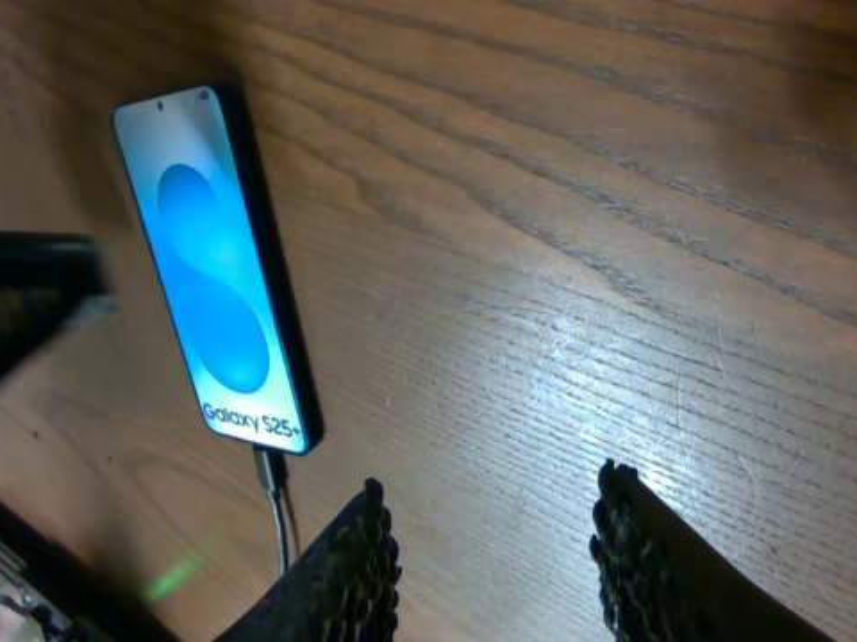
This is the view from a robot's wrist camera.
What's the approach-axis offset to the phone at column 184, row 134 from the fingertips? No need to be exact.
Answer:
Looks like 6 inches.
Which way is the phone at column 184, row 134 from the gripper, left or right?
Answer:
The answer is left.
